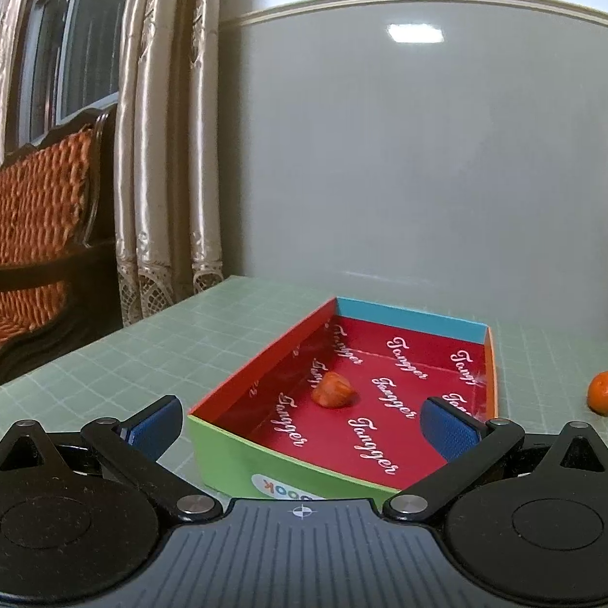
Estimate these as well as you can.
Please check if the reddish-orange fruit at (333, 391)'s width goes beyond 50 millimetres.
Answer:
nope
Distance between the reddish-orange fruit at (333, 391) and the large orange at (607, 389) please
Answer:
Looks like 264 millimetres.
